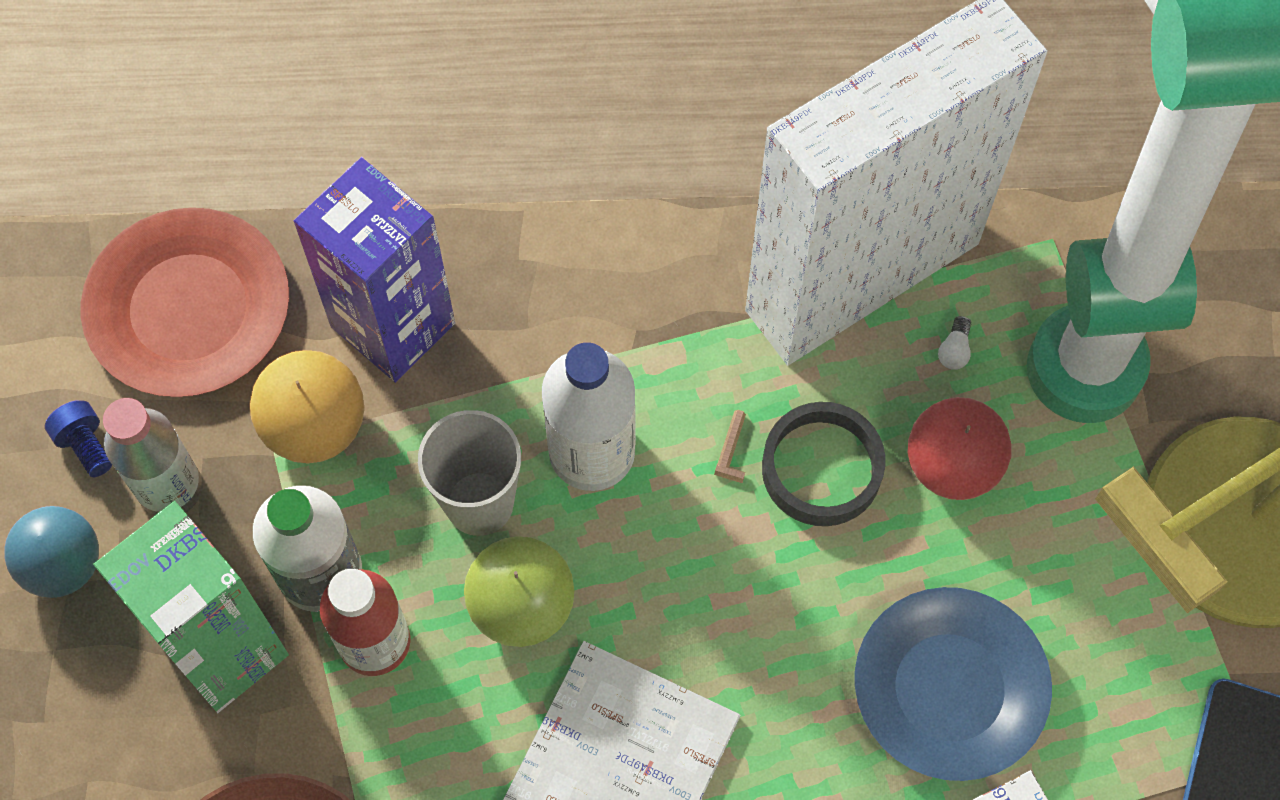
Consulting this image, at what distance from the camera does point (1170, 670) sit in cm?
147.4

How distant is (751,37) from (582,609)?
44.08 inches

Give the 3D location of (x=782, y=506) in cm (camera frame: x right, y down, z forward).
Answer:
(10.7, 8.0, 151.1)

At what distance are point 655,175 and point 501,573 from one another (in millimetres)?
1013

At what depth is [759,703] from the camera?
1.465 m

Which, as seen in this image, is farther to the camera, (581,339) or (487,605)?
(581,339)

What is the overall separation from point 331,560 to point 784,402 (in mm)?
374

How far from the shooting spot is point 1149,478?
4.971ft

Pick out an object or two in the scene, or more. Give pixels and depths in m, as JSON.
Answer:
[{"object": "plate", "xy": [953, 683], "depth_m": 1.466}, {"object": "ball", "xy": [51, 551], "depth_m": 1.441}]

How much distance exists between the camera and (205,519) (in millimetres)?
1517

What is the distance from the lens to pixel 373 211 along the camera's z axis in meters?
1.406

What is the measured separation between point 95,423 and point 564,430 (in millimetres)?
377

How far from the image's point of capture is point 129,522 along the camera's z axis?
4.975 feet

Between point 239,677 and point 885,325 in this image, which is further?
point 885,325

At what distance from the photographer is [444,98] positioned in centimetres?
239.3

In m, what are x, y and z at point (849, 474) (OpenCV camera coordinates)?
(0.159, 0.057, 1.530)

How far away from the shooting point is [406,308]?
1.477 metres

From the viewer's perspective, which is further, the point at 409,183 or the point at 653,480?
the point at 409,183
